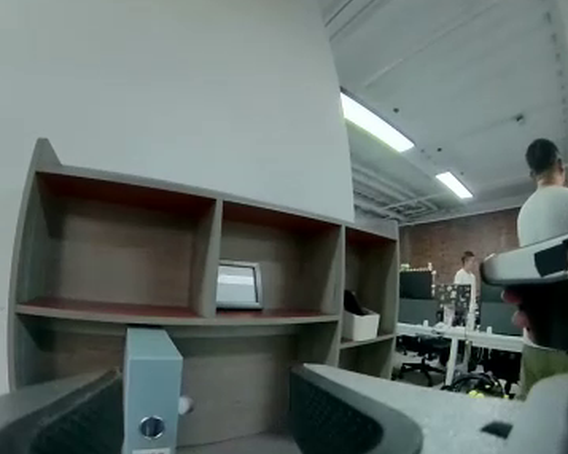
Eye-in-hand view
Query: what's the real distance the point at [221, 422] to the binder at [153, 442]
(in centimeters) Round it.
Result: Looks like 36cm.
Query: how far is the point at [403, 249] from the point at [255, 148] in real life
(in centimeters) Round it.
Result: Around 587cm.
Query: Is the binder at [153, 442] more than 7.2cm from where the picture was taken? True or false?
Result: True
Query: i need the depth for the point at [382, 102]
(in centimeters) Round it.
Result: Estimated at 239cm.
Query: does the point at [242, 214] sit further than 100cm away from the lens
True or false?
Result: False
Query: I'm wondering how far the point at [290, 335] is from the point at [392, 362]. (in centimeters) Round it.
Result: The distance is about 32cm.
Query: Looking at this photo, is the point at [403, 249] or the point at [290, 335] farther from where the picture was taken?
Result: The point at [403, 249], I'd say.
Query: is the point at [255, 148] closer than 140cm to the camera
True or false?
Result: True
